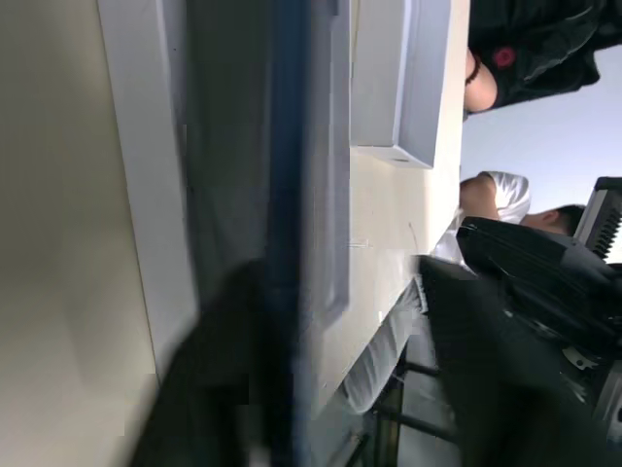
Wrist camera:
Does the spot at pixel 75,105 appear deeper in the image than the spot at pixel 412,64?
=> No.
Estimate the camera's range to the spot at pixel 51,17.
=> 7.5cm.
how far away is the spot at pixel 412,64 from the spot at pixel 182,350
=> 24.8cm.
